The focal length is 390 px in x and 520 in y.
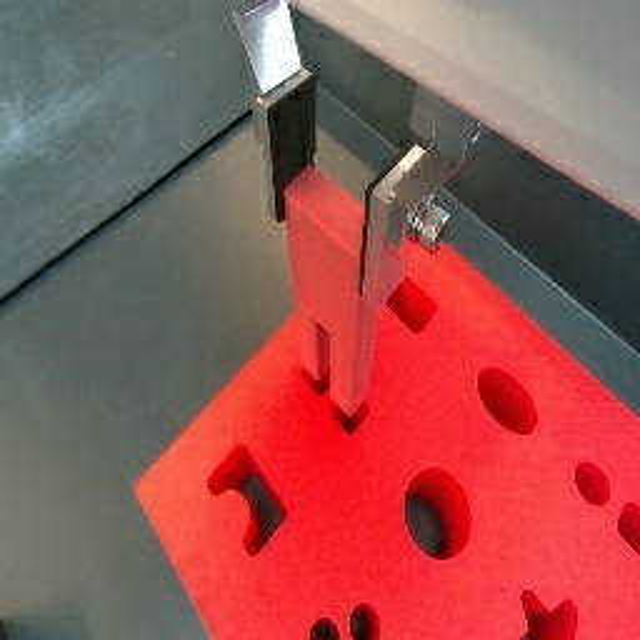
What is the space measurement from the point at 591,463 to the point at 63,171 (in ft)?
1.38

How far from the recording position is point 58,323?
313 mm

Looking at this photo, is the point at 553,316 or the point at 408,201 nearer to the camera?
the point at 408,201

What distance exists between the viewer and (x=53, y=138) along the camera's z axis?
0.33 metres

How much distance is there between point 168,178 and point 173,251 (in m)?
0.07

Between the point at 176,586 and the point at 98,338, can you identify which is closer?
the point at 176,586

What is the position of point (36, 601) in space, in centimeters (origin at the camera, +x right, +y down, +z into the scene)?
(-16.8, 12.8, 23.5)

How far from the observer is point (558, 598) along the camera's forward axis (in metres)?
0.19

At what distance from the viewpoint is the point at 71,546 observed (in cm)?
24.7

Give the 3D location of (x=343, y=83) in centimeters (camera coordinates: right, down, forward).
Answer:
(3.2, -18.6, 40.8)

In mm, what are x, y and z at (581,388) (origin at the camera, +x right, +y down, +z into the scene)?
(162, 31, 234)

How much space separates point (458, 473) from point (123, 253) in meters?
0.30

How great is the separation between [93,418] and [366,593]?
0.21 meters

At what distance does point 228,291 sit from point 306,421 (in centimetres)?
13.3

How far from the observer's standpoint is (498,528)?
0.666ft

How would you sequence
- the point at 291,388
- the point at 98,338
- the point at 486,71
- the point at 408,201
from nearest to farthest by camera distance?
the point at 486,71
the point at 408,201
the point at 291,388
the point at 98,338

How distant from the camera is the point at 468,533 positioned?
0.20 metres

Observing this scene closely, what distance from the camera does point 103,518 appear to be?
25.4 centimetres

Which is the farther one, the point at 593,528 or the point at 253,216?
the point at 253,216

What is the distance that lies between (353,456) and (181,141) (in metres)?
0.29

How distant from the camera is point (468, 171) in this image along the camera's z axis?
0.34 metres

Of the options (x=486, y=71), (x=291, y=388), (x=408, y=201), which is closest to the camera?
(x=486, y=71)

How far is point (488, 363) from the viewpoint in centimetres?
24.1
